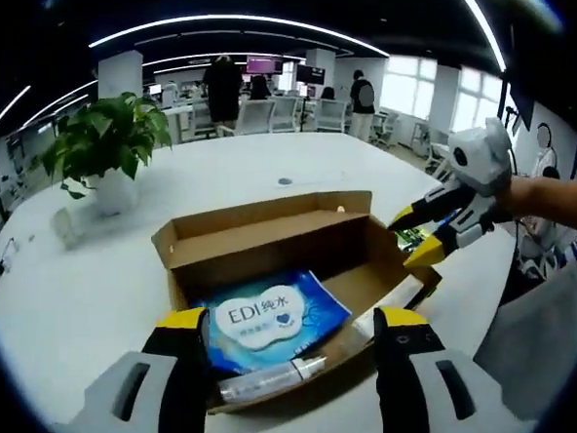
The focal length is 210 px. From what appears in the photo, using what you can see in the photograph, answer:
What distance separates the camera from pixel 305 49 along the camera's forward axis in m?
5.069

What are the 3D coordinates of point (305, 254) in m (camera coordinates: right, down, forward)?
(0.023, 0.051, 0.274)

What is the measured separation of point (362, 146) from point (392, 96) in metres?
5.057

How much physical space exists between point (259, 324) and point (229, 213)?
8.17 inches

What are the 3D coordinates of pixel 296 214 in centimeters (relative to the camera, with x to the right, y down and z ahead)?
(1.7, -0.5, 41.8)

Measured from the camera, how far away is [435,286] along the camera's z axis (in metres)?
0.201

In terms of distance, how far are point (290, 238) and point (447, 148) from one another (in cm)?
247.0

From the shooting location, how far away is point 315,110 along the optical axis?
2991 mm

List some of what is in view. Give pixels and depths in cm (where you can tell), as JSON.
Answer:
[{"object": "blue wipes pack", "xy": [269, 320], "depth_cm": 21.5}, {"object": "open shoe box", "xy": [265, 243], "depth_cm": 23.7}, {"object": "white strip", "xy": [389, 303]}, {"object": "clear tube", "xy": [271, 377]}]

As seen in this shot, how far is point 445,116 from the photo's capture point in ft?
10.760

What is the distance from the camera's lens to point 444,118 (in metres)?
3.318

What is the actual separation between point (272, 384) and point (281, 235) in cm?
17.9

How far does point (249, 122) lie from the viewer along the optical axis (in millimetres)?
1950

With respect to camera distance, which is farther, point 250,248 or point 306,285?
point 306,285

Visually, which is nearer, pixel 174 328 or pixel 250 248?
pixel 174 328

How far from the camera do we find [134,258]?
11.67 inches

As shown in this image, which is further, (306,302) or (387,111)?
(387,111)

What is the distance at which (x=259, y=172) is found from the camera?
615mm
